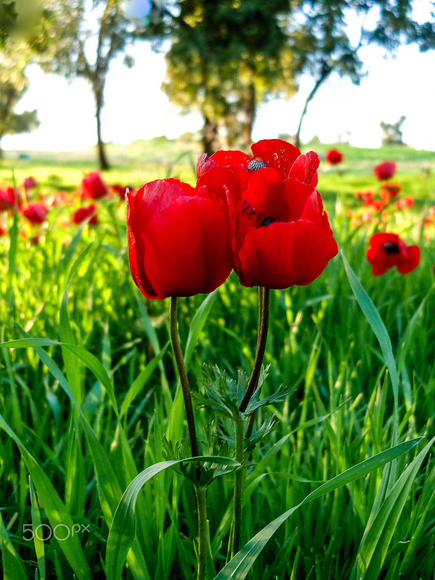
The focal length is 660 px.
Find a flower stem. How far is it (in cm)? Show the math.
Location: (183, 375)
Edge pixels: (172, 296), (204, 549)
Span in the image = √((204 - 172)² + (549 - 296)²) = 255 px
Real span ≈ 11.7 cm
Depth = focal length · real span / span in the image = 660 · 11.7 / 255 = 30.3 cm
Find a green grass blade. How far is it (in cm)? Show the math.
Location: (374, 324)
Edge pixels: (342, 250), (397, 405)
Span in the image = √((397 - 342)² + (405 - 250)²) = 164 px
Real span ≈ 8.9 cm
Depth = focal length · real span / span in the image = 660 · 8.9 / 164 = 35.8 cm
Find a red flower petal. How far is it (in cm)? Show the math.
Location: (286, 254)
Edge pixels: (235, 269), (334, 240)
Span in the image = √((334 - 235)² + (269 - 240)²) = 103 px
Real span ≈ 4.5 cm
Depth = focal length · real span / span in the image = 660 · 4.5 / 103 = 28.8 cm
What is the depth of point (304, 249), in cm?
28.6
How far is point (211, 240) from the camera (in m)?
0.287
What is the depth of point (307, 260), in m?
0.290
